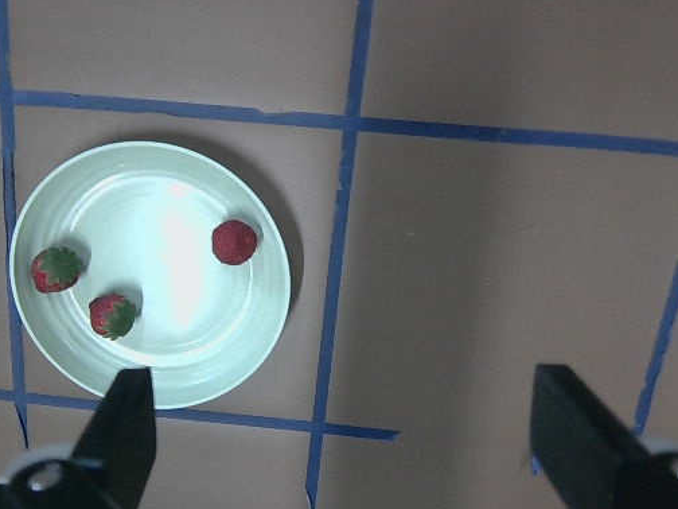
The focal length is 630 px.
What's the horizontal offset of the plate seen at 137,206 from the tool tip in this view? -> Left by 13 cm.
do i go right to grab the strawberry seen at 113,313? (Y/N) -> N.
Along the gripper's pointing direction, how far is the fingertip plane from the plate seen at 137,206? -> 28 cm.
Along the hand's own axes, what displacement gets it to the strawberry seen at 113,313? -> Left by 14 cm; down by 7 cm; forward by 27 cm.
